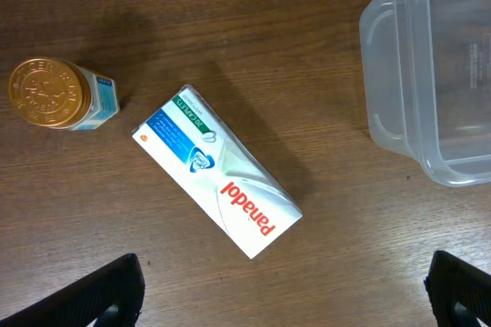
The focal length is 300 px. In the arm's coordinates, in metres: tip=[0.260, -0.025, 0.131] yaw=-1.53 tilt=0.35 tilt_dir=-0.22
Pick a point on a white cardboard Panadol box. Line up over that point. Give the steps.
White cardboard Panadol box: pixel (191, 143)
Spot straight below the gripper: (271, 192)
Gap right in the picture ≈ -0.054 m
Gap up in the picture ≈ 0.034 m
Picture right, in the arm's axes = (cos(yaw), sin(yaw)) = (cos(-1.53), sin(-1.53)) = (0.041, -0.999)
Picture up, in the arm's axes = (-sin(yaw), cos(yaw)) = (0.999, 0.041)
Move = gap right × picture right + gap up × picture up = -0.054 × (0.041, -0.999) + 0.034 × (0.999, 0.041) = (0.032, 0.055) m
Target = tip + move = (0.260, -0.025) + (0.032, 0.055) = (0.292, 0.030) m
Distance to move = √(0.032² + 0.055²) = 0.064 m
Lined up before the move (within 0.02 m)? 0.064 ≥ 0.02, so no
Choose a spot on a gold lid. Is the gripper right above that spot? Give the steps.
Gold lid: pixel (49, 94)
Spot straight below the gripper: (271, 192)
Gap right in the picture ≈ -0.126 m
Gap up in the picture ≈ 0.063 m
Picture right, in the arm's axes = (cos(yaw), sin(yaw)) = (cos(-1.53), sin(-1.53)) = (0.041, -0.999)
Picture up, in the arm's axes = (-sin(yaw), cos(yaw)) = (0.999, 0.041)
Move = gap right × picture right + gap up × picture up = -0.126 × (0.041, -0.999) + 0.063 × (0.999, 0.041) = (0.058, 0.128) m
Target = tip + move = (0.260, -0.025) + (0.058, 0.128) = (0.318, 0.103) m
Distance to move = √(0.058² + 0.128²) = 0.141 m
Lined up (within 0.02 m)? 0.141 ≥ 0.02, so no
